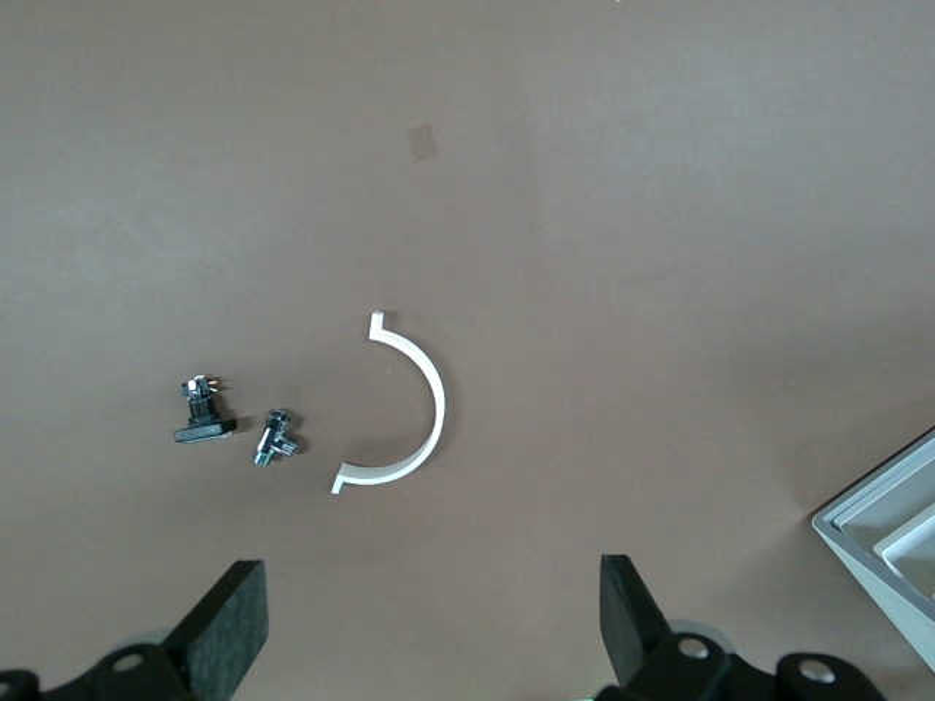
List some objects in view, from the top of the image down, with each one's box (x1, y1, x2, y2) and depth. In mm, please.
1. white curved plastic part: [332, 311, 446, 494], 579 mm
2. black electrical connector: [174, 375, 237, 444], 555 mm
3. gray plastic tray: [812, 429, 935, 670], 538 mm

